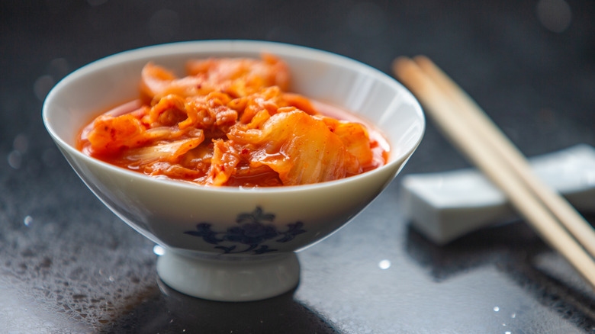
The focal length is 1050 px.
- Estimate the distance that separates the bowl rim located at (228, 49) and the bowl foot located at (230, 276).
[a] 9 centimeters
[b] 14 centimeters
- a
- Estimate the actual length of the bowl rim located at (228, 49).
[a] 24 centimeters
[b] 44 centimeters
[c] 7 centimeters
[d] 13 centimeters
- d
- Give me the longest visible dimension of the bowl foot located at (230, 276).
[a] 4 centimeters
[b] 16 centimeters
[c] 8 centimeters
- a
